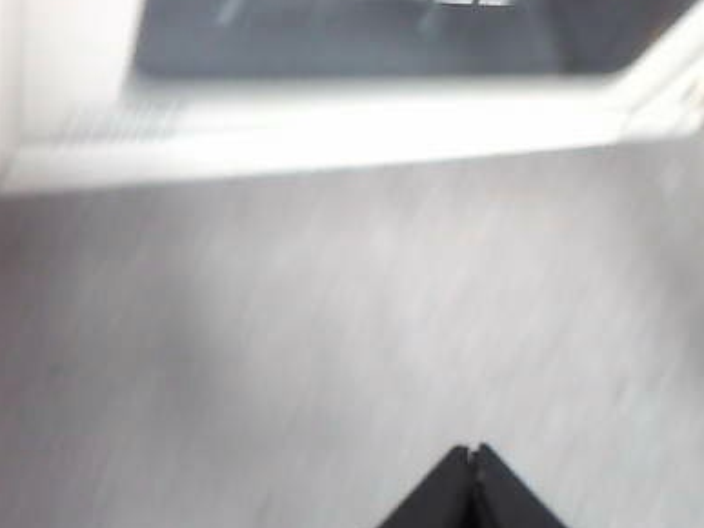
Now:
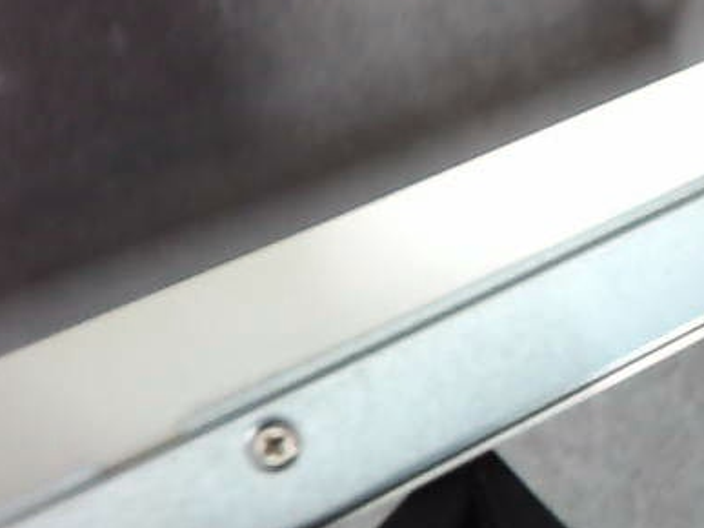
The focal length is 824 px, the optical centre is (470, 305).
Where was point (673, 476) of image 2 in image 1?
out of view
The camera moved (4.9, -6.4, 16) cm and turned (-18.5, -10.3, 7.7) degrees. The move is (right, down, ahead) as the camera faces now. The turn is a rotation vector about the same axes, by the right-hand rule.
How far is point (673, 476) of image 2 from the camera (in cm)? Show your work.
In image 1: out of view, so can't triangulate
Depth by eye ≈ 21.3 cm
